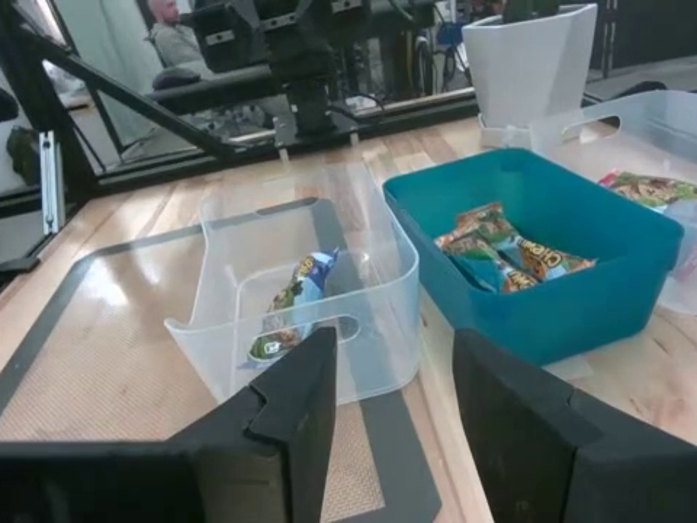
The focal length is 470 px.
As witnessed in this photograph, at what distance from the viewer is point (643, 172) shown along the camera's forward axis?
45.6cm

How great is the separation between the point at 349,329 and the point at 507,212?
9.08 inches

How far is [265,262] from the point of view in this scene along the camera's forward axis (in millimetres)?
440

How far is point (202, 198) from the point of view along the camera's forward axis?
65.8 cm

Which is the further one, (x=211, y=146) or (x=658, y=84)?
(x=211, y=146)

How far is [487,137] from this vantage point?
61.6cm

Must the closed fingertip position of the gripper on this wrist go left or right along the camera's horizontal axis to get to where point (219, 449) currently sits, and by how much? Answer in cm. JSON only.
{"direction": "left", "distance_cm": 2.1}

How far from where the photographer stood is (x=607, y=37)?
3.565 metres

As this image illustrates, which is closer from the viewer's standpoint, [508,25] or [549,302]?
[549,302]

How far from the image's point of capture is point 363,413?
0.273 meters

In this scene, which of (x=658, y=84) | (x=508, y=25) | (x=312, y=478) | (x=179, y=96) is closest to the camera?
(x=312, y=478)

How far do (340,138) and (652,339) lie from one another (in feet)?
1.764

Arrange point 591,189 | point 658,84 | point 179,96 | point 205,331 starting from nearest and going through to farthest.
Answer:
1. point 205,331
2. point 591,189
3. point 658,84
4. point 179,96

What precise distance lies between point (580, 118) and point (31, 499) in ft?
1.499

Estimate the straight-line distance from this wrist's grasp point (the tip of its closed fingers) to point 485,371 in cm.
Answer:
2.8

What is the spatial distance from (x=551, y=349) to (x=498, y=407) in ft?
0.692

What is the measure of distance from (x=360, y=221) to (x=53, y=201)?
460 millimetres

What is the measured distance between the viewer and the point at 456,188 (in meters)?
0.407

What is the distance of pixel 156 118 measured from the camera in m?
0.729

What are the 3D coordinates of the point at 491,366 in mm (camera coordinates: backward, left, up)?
(-84, -26, -19)

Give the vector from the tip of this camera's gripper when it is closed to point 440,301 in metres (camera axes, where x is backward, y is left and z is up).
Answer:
(-0.213, -0.052, -0.008)

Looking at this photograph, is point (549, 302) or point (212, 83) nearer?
point (549, 302)

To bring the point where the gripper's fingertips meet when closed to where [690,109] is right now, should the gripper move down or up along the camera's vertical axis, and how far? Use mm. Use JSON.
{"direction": "up", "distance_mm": 151}

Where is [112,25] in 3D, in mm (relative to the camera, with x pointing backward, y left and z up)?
(-3261, 1634, 1635)

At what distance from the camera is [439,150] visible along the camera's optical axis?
64.1cm

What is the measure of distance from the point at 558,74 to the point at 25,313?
0.617 m

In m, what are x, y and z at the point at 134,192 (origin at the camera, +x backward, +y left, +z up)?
(-0.733, 0.332, 0.107)
